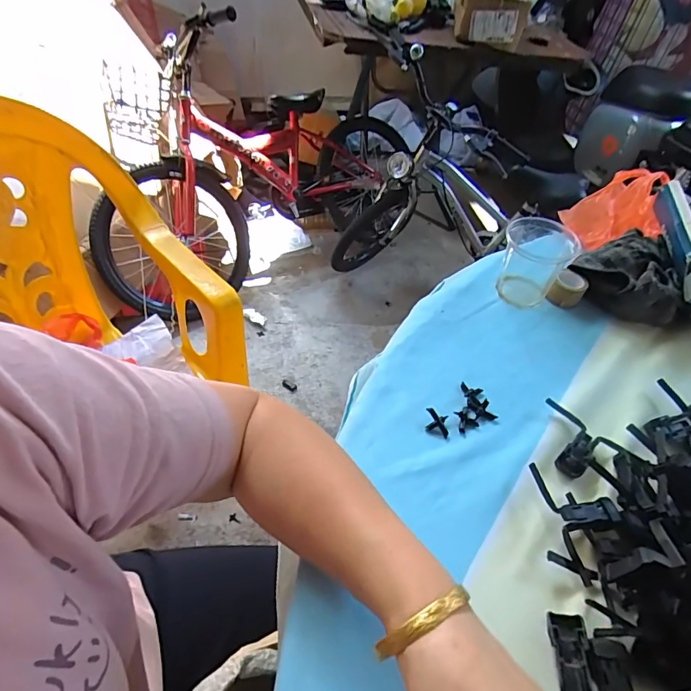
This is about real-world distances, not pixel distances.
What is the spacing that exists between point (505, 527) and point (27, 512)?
29.1 cm

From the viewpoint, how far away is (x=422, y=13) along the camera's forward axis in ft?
5.03

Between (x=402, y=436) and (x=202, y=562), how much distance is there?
14.22 inches

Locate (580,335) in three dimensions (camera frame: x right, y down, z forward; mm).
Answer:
(245, -10, 470)

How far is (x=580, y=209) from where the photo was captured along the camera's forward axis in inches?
23.52

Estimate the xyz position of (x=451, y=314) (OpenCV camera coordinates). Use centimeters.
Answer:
(11.2, -3.2, 47.4)

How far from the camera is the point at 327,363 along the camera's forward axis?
4.961ft

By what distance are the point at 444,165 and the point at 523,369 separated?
114.9 centimetres

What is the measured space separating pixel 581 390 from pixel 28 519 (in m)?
0.41

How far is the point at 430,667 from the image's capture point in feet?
0.62

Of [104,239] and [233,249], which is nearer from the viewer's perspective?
[104,239]

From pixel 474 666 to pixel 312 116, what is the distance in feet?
6.26

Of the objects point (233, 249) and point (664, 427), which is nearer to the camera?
point (664, 427)

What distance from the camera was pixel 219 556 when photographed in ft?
1.90

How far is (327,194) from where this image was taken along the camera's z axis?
188.4cm

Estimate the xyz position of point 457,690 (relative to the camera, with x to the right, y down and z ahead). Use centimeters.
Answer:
(4.5, 13.8, 18.0)

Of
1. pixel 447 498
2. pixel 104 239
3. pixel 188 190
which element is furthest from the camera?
pixel 188 190

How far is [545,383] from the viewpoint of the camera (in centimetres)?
41.9

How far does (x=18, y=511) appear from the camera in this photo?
0.18 m

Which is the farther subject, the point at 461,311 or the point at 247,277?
the point at 247,277

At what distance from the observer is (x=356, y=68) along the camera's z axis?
2.52 m

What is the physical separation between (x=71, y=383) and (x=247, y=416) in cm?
12.6

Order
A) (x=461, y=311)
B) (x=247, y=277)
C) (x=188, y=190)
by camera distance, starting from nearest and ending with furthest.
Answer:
(x=461, y=311) < (x=188, y=190) < (x=247, y=277)
